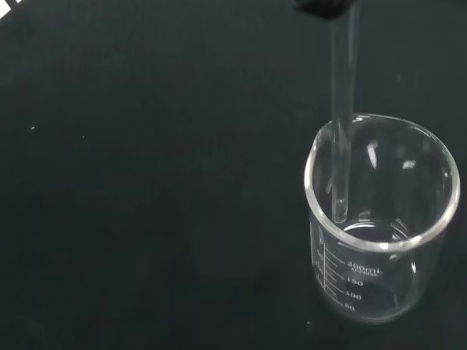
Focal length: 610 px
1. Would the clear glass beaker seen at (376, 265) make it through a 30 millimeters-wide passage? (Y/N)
N
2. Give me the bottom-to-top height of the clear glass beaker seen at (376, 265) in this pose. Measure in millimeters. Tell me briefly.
It stands 97 millimeters high.
